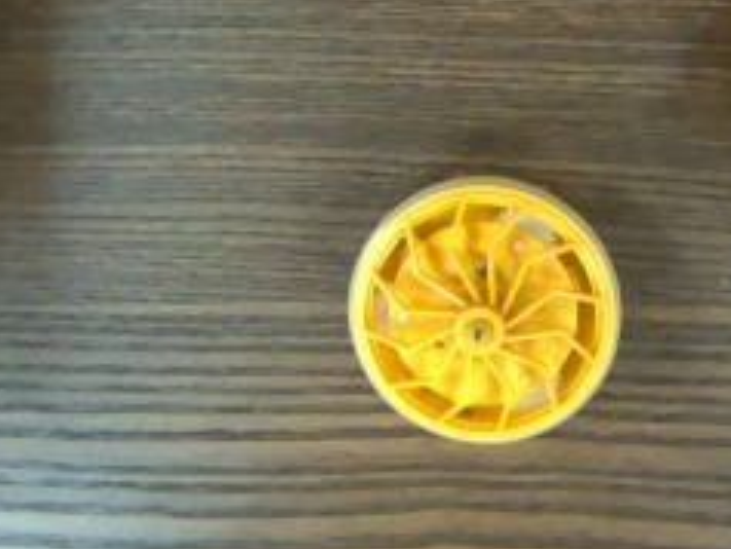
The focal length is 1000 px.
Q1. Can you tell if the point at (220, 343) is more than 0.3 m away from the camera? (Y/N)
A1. N

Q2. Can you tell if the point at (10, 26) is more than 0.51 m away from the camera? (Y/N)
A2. N

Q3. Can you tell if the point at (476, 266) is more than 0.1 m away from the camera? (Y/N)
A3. Y

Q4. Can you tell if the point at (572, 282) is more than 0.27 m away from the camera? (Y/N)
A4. N

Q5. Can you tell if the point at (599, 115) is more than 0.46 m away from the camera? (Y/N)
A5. N

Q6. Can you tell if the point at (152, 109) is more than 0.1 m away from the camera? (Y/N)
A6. Y

